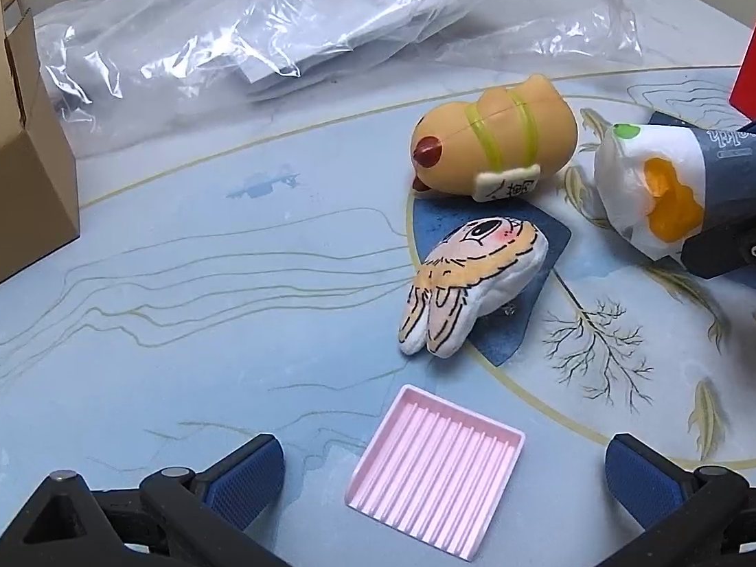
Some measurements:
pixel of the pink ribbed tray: [438, 471]
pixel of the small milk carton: Not in the image.
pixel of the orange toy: [493, 141]
